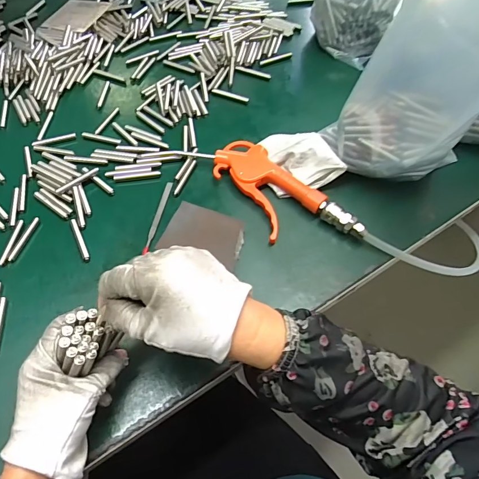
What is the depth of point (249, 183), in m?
0.436
